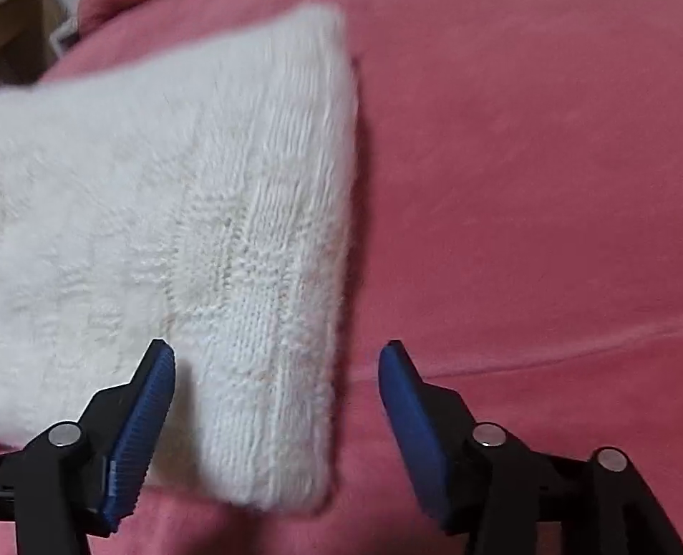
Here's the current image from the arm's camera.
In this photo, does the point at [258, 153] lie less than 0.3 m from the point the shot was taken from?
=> yes
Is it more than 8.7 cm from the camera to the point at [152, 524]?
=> yes
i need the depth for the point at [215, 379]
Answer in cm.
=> The camera is 12.2 cm from the point at [215, 379].
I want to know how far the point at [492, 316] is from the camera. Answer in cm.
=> Around 16.6 cm.
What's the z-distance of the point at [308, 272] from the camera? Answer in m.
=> 0.141 m, roughly.
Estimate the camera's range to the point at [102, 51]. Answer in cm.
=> Somewhere near 59.8 cm.
